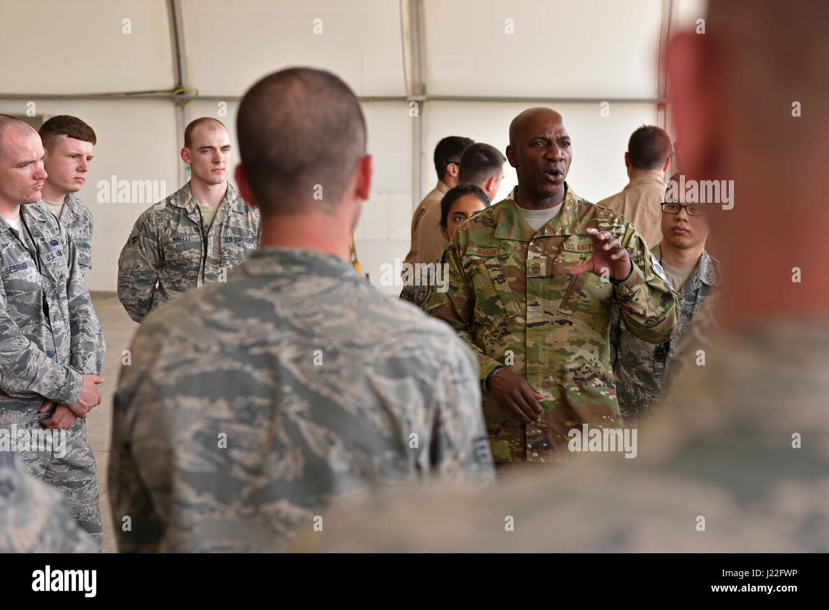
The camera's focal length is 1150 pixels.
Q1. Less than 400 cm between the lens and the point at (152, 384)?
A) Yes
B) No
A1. A)

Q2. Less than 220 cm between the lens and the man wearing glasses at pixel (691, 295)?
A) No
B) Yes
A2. A)

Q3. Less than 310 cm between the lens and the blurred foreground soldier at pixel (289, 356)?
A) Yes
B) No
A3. A)

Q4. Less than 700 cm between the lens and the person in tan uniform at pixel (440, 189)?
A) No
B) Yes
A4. B)

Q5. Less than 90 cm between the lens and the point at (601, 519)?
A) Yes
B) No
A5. B)

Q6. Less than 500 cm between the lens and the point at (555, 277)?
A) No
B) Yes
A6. B)

